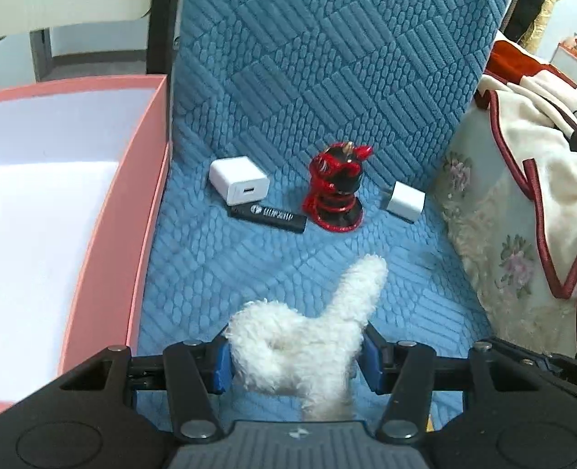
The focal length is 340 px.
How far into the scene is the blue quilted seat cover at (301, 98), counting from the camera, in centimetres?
36.5 cm.
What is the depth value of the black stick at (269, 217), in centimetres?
Roughly 36.2 cm from the viewpoint.
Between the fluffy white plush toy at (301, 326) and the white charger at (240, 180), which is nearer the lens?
The fluffy white plush toy is closest.
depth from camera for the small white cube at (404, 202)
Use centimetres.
The depth is 40.8 cm.
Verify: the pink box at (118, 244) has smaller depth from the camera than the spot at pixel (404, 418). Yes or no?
No
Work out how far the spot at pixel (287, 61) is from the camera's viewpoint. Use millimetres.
Looks like 334 mm.
